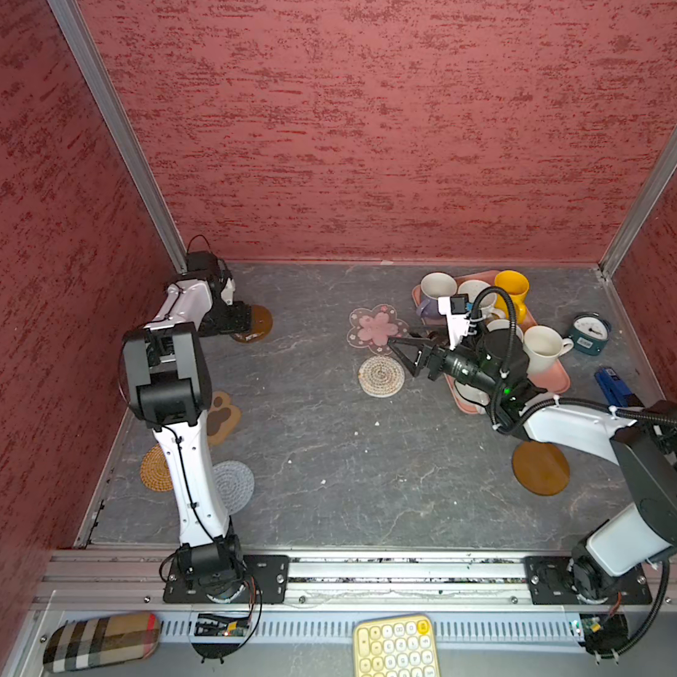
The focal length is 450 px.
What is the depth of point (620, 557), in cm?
60.7
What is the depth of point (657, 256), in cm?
107.0
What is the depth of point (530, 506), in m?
0.841
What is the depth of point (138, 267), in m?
1.061
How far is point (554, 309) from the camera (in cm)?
114.3
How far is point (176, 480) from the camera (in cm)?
63.0
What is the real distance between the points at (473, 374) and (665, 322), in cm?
59.4
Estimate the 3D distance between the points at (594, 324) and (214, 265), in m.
0.869
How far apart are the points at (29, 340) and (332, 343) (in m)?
0.577
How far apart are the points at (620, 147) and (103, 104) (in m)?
1.103
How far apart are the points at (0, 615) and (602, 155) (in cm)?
139.6
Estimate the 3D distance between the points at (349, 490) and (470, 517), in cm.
23.2
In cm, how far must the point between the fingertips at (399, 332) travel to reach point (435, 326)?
7.0
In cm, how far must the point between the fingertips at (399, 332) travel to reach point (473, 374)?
15.3
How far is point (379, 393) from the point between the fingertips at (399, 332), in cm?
22.3
